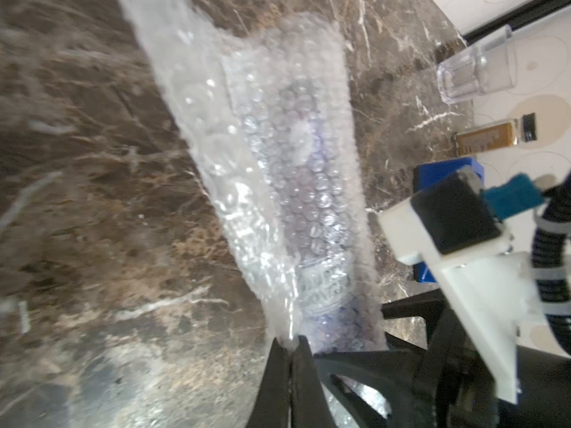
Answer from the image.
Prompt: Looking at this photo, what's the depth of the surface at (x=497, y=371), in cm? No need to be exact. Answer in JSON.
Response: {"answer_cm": 10}

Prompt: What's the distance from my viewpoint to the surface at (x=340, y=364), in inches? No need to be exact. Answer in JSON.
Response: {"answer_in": 6}

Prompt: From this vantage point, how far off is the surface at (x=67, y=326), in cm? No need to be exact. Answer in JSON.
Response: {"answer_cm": 11}

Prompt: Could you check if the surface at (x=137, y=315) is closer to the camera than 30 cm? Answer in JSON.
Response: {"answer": true}

